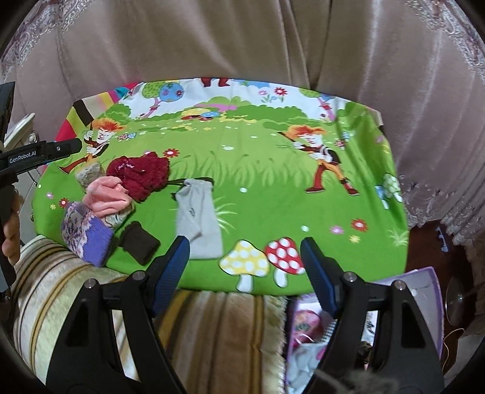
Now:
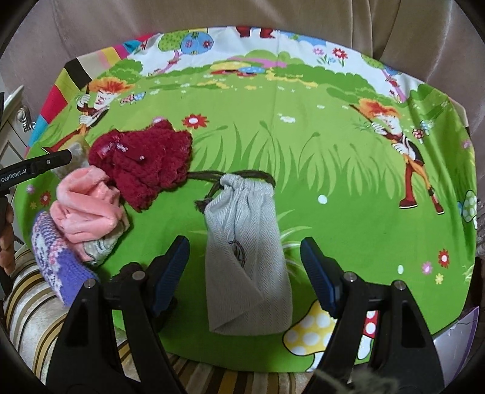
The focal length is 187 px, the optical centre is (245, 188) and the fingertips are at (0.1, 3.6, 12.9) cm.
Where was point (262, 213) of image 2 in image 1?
[204, 194]
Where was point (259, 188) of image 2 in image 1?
[203, 183]
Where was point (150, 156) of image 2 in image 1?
[147, 170]
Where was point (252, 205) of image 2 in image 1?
[200, 192]
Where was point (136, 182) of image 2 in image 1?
[138, 185]
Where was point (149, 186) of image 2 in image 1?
[146, 188]
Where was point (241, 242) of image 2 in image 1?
[194, 210]
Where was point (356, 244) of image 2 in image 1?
[264, 212]
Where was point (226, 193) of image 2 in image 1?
[187, 187]
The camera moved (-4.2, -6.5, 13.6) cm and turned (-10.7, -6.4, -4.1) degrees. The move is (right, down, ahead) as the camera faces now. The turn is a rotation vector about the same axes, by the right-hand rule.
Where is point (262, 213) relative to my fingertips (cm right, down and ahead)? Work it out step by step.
Same point in image 1: (204, 194)
Lens distortion: small
Corrected for the turn = (204, 194) rotated by (10.7, 6.4, 4.1) degrees = (226, 157)
Disparity in y = 157 - 213 = -56 px
Pixels from centre = 157 - 188 = -31 px
Depth = (focal length * move down - pixels from centre * move ahead) / disparity = (187 * (-6.5) - (-31) * 13.6) / (-56) = (-1215.5 - (-421.6)) / (-56) = -793.9 / (-56) = 14.2 cm
Right of the camera = (x - centre x) * depth / focal length = (262 - 245) * 14.2 / 187 = 1.3 cm
Down from the camera = (y - centre y) * depth / focal length = (213 - 188) * 14.2 / 187 = 1.9 cm
Offset = (right, down, depth) - fingertips = (1.3, 1.9, 14.2) - (0.1, 3.6, 12.9) = (1.2, -1.7, 1.3) cm
Would closing now pinch that exact spot? no
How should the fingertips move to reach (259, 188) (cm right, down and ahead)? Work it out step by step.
Same point in image 1: (203, 183)
Lens distortion: small
Corrected for the turn = (203, 183) rotated by (10.7, 6.4, 4.1) degrees = (226, 146)
Disparity in y = 146 - 188 = -42 px
Pixels from centre = 146 - 188 = -42 px
Depth = (focal length * move down - pixels from centre * move ahead) / disparity = (187 * (-6.5) - (-42) * 13.6) / (-42) = (-1215.5 - (-571.2)) / (-42) = -644.3 / (-42) = 15.3 cm
Right of the camera = (x - centre x) * depth / focal length = (259 - 245) * 15.3 / 187 = 1.1 cm
Down from the camera = (y - centre y) * depth / focal length = (188 - 188) * 15.3 / 187 = 0.0 cm
Offset = (right, down, depth) - fingertips = (1.1, 0.0, 15.3) - (0.1, 3.6, 12.9) = (1.0, -3.6, 2.4) cm
Would closing now pinch that exact spot? no
